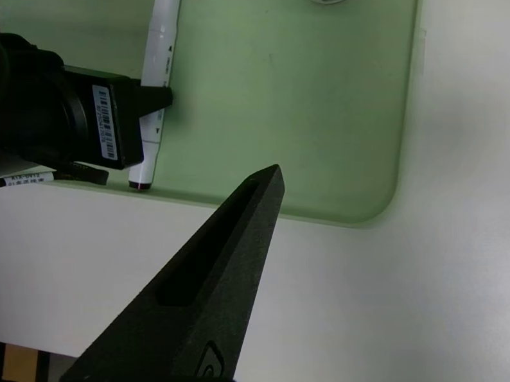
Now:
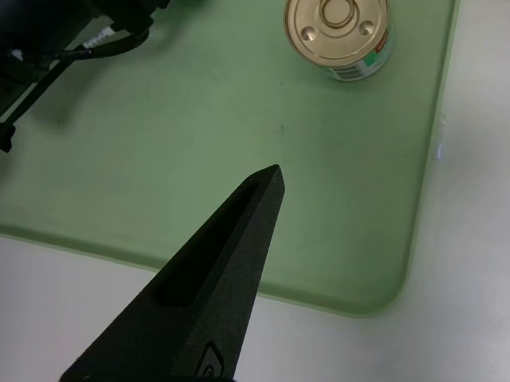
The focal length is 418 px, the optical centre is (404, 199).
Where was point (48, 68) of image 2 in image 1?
moved
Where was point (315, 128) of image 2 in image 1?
[301, 54]
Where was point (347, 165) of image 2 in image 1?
[334, 88]
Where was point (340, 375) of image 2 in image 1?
[342, 284]
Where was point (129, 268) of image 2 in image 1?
[138, 202]
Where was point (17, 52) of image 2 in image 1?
moved
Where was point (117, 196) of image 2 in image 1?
hidden
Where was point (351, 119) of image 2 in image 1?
[335, 41]
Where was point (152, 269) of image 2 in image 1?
[159, 201]
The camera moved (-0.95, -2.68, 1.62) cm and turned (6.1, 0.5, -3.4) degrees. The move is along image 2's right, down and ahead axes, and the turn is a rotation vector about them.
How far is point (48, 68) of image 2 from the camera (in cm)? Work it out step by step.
Match in image 1: it moved, so can't triangulate
Depth by eye ≈ 24.9 cm
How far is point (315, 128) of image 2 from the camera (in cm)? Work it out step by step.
Match in image 1: (301, 54)
Lens distortion: small
With the camera's turn undone = (301, 54) rotated by (-6.1, -0.5, 3.4) degrees = (308, 96)
Parallax in y = 96 - 128 = -32 px
Pixels from centre = 96 - 199 = -103 px
Depth = (focal length · move down - pixels from centre · move ahead) / parallax = (418 · (-2.68) - (-103) · 1.62) / (-32) = (-1120.24 - (-166.86)) / (-32) = -953.38 / (-32) = 29.8 cm
